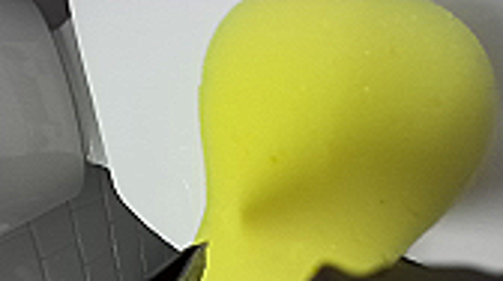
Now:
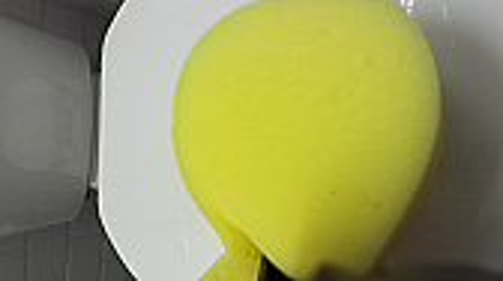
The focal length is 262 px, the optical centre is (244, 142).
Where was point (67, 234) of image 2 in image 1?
[67, 207]
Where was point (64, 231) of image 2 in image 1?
[63, 205]
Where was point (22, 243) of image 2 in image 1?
[24, 226]
